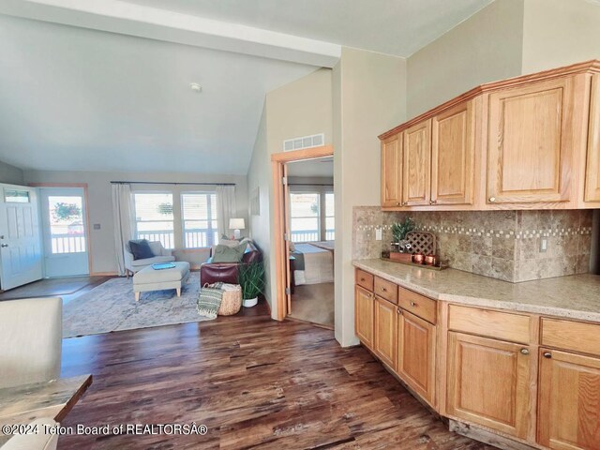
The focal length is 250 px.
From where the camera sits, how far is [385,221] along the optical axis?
107 inches

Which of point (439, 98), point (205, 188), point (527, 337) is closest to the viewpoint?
point (527, 337)

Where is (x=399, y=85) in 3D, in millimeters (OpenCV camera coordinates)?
(1080, -1505, 2701)

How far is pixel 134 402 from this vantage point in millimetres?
1953

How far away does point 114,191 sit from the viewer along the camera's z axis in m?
5.96

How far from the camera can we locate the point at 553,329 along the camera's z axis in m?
1.33

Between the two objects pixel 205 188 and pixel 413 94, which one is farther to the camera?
pixel 205 188

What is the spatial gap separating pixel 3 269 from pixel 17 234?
0.74 m

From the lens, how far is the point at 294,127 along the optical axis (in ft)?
10.4

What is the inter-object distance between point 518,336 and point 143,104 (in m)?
4.96

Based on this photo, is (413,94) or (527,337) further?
(413,94)

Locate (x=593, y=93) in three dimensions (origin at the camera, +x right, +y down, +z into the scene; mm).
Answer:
(1647, -738, 1400)

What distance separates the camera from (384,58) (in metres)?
2.64

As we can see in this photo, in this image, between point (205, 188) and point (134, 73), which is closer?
point (134, 73)

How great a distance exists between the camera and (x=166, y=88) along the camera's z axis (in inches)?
136

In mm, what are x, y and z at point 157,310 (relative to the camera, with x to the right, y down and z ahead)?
(-2131, 1287, 3748)

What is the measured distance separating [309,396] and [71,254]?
6787 millimetres

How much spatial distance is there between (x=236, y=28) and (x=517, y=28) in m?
2.12

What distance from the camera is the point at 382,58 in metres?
2.64

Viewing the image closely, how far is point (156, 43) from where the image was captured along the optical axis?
2.75 m

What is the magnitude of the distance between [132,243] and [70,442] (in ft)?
15.4

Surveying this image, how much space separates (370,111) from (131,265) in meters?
5.64

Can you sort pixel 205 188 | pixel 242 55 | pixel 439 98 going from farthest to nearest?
pixel 205 188 → pixel 242 55 → pixel 439 98
